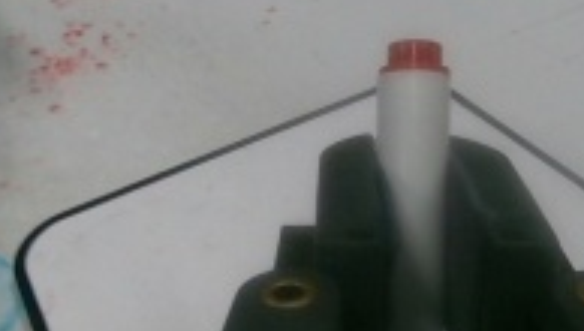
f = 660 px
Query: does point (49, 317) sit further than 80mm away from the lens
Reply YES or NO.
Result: YES
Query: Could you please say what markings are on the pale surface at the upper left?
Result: Scattered red specks and smudges
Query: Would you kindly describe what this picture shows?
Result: A white marker-like cylinder with a red end stands between dark gripper parts, in front of a pale surface with red specks and a thin dark line.
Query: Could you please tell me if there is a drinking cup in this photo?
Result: No, there isn't.
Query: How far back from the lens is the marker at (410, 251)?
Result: 91mm
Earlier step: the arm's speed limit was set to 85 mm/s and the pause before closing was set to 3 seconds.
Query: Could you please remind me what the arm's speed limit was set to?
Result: The arm's speed limit was set to 85 mm/s.
